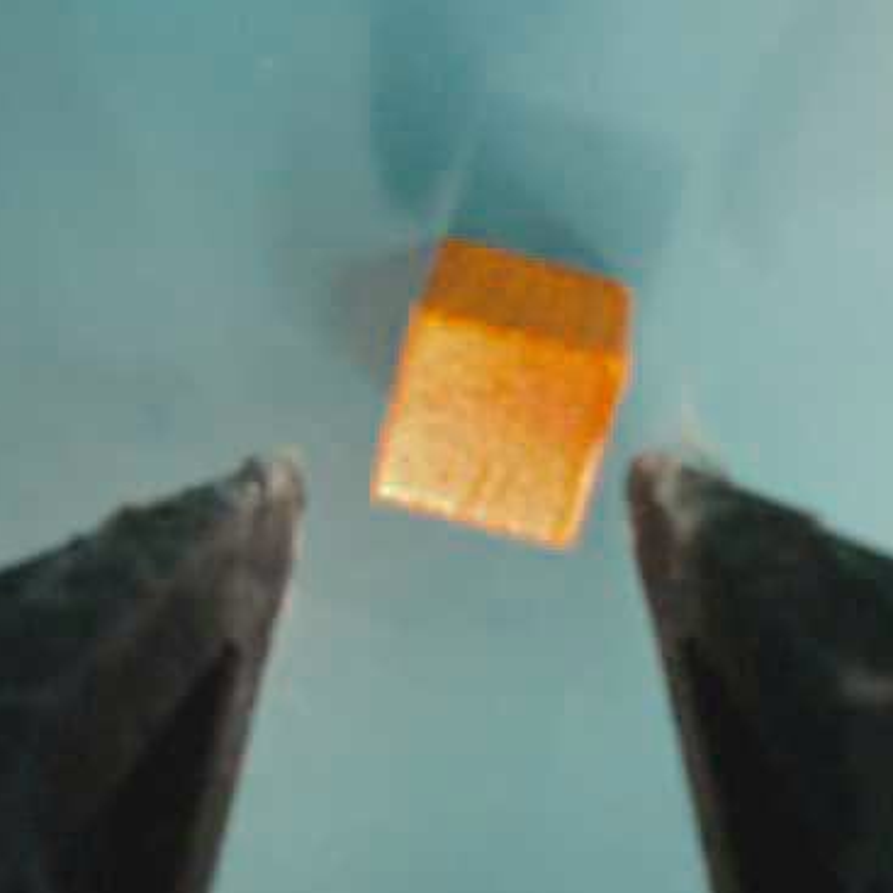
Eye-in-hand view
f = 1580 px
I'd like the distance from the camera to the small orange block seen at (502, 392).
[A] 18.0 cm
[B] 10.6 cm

[A] 18.0 cm

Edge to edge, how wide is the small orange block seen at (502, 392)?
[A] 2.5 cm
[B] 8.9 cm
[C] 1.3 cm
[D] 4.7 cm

[A] 2.5 cm

